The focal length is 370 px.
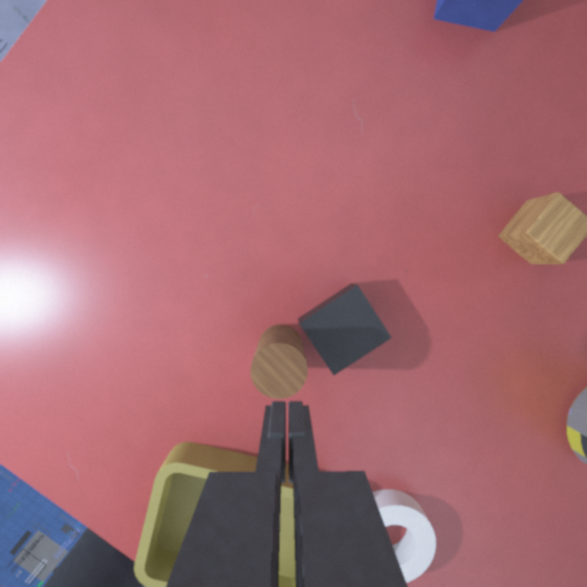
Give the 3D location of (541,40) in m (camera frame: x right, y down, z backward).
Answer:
(0.174, -0.177, -0.259)

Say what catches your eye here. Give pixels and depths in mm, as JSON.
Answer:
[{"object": "cylinder", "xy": [279, 363], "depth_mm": 207}, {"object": "block", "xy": [344, 328], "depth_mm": 248}]

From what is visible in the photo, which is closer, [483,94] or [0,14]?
[483,94]

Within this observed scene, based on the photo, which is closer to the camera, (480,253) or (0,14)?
(480,253)

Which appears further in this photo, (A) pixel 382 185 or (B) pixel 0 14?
(B) pixel 0 14

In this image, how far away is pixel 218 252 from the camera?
26.5 centimetres

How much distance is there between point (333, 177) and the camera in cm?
26.3

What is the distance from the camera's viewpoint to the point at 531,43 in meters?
0.259

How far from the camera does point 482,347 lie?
0.276m

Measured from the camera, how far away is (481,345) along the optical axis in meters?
0.276

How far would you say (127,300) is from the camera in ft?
0.875

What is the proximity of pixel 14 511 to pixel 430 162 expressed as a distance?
1.620 meters

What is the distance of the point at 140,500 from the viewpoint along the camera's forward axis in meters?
0.279

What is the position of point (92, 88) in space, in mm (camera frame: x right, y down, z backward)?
(-138, -141, -255)

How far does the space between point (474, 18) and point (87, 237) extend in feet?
0.998

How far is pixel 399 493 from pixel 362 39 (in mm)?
330

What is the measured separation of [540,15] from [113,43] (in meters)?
0.296

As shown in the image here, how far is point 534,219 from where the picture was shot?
24.0cm
